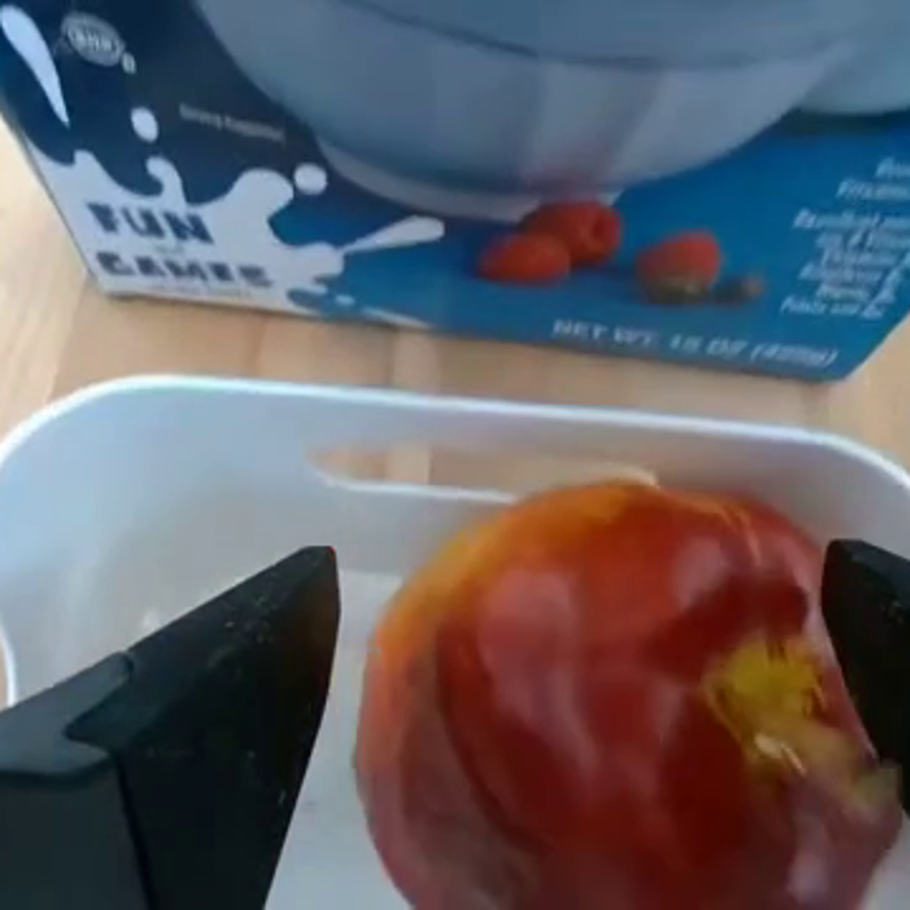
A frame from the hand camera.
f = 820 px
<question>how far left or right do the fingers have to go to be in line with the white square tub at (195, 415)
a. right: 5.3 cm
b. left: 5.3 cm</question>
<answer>b</answer>
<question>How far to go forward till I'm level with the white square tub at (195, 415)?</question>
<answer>1.4 cm</answer>
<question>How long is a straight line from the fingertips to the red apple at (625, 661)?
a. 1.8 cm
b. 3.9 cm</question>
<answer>a</answer>
